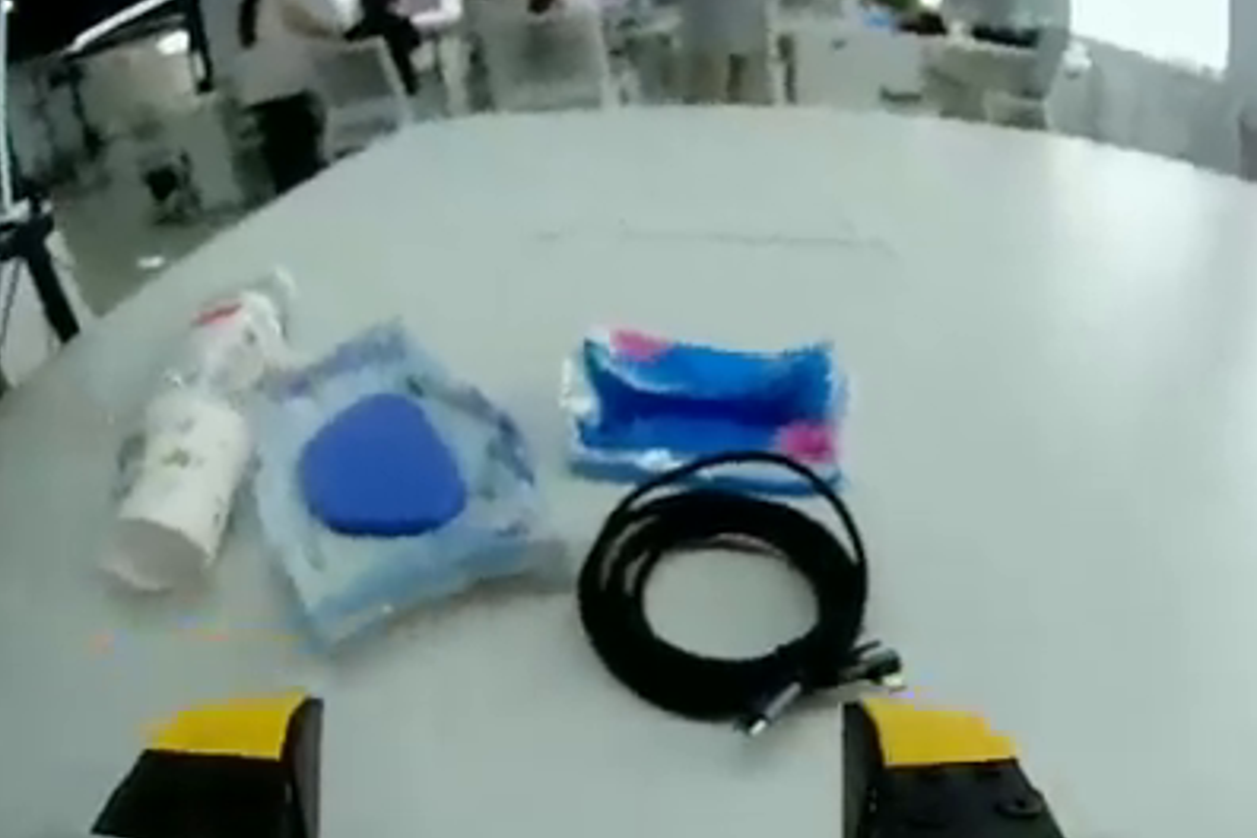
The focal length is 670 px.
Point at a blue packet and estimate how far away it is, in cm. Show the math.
Position in the image: (649, 401)
Opposite edges: (566, 406), (842, 406)
Apparent size = 842 - 566 = 276 px
Actual size ≈ 13.2 cm
Distance from the camera = focal length · actual size / apparent size = 670 · 13.2 / 276 = 32.0 cm
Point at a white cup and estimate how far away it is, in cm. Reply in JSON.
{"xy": [169, 528], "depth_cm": 24.1}
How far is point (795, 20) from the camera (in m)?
2.645
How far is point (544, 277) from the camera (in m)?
0.499
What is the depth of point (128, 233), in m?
3.756
